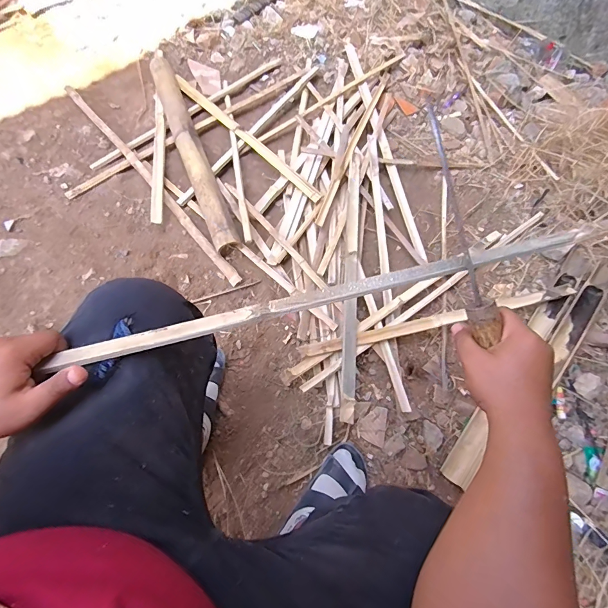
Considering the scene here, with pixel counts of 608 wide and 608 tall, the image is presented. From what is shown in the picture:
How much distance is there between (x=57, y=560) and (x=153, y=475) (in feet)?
0.374

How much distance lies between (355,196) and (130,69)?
0.956 metres

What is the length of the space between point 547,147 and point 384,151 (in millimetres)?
570

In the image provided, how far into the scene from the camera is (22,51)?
129.9 centimetres

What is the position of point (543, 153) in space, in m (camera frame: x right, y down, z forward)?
(0.808, -0.509, 1.236)

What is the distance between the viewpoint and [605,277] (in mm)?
1001

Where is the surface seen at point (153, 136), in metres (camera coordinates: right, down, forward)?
(-0.452, -0.505, 1.104)

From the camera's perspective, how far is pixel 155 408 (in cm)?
39.7

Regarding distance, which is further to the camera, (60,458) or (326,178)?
(326,178)

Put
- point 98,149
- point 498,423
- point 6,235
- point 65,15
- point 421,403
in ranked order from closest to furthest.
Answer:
1. point 498,423
2. point 421,403
3. point 6,235
4. point 98,149
5. point 65,15

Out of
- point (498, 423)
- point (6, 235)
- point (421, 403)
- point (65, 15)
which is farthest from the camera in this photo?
point (65, 15)

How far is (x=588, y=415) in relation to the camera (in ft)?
2.811

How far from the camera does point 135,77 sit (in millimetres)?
1273

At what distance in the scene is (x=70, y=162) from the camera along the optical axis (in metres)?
1.056

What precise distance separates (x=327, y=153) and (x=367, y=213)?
0.744ft

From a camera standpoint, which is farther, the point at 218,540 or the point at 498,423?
the point at 218,540

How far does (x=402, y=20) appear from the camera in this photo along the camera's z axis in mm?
1438

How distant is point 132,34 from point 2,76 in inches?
18.30

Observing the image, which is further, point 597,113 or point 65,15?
point 65,15

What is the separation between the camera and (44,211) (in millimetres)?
976

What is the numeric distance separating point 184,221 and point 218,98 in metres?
0.524

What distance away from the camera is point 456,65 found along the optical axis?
1.324 meters

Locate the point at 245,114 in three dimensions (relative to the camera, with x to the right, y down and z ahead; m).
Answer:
(-0.197, -0.634, 1.227)
